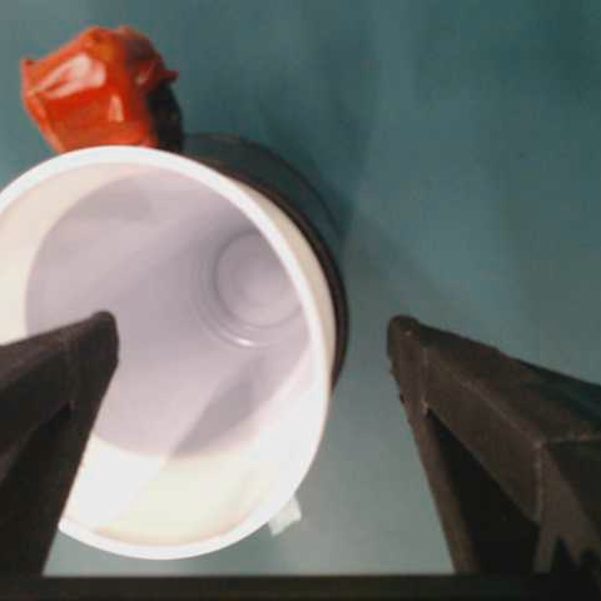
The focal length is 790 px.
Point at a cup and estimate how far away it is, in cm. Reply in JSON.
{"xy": [148, 352], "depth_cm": 19.0}
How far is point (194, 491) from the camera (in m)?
0.16
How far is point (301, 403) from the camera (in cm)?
17.1
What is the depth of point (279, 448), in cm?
16.1
